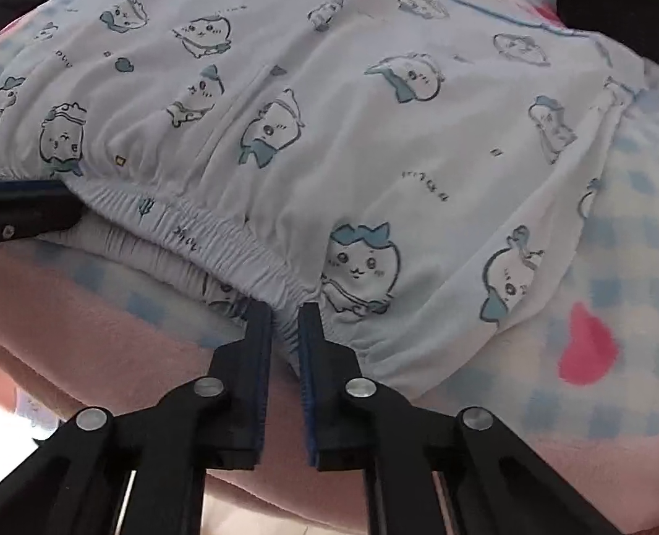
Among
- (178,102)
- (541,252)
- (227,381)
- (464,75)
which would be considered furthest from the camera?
(464,75)

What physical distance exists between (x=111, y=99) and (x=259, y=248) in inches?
4.30

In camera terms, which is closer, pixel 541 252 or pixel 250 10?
pixel 541 252

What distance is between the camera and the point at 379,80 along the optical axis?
0.163 metres

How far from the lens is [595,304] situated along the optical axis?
12.0cm

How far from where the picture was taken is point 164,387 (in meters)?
0.122

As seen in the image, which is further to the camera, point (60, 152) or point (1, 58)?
point (1, 58)

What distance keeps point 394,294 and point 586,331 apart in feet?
0.252

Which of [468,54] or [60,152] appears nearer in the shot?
[60,152]

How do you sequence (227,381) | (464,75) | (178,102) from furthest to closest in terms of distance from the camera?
(464,75)
(178,102)
(227,381)

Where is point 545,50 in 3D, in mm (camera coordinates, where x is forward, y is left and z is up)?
(194, -152, 137)

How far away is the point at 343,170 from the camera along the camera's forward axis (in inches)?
5.60

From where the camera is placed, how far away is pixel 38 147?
13.8 cm

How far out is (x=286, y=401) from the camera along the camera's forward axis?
12.2cm

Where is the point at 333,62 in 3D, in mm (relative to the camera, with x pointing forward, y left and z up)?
(170, -4, 102)

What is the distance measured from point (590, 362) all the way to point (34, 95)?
291 mm

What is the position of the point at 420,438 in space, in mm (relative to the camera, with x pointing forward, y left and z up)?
(68, -19, -34)

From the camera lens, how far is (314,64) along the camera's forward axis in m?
0.166

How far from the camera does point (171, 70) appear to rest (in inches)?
6.33

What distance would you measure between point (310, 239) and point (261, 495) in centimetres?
9.7

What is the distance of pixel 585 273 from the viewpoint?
12.6 cm

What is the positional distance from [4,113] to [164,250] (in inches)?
5.49

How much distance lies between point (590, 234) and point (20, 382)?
0.911ft
